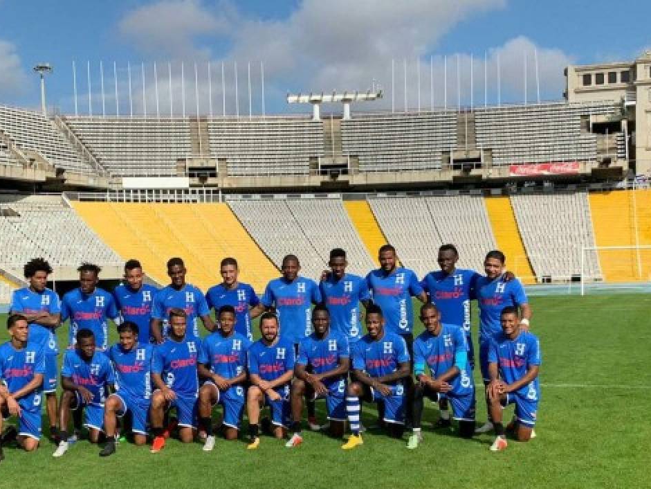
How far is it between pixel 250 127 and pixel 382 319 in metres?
44.5

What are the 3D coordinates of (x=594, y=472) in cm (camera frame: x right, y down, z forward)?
(216, 183, 531)

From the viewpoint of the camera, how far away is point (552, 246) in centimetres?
3818

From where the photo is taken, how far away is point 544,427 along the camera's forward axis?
6719 millimetres

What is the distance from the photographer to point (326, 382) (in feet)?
22.8

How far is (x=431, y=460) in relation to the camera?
586cm

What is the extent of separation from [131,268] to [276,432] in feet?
8.48

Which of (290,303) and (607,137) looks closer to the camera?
(290,303)

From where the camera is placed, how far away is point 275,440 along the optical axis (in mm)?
6745

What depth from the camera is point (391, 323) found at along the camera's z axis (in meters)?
7.67

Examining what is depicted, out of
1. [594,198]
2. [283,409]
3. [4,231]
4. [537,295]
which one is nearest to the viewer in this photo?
[283,409]

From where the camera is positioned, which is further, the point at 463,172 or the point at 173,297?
the point at 463,172

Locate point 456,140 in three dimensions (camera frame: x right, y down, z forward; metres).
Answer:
(9.36, -7.45, 47.59)

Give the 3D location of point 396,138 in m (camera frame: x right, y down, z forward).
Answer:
(5.16, -7.71, 48.67)

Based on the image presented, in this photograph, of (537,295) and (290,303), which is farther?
(537,295)

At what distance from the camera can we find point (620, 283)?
31.9 meters

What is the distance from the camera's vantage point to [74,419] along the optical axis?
7.43 metres

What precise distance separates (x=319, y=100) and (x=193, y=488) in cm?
5039

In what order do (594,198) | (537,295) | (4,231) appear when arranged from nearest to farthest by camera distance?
1. (537,295)
2. (4,231)
3. (594,198)

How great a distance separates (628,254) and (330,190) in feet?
67.4

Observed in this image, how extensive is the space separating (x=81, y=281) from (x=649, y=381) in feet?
23.9

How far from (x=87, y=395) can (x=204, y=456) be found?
1.44 m

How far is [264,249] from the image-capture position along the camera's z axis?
3967 centimetres
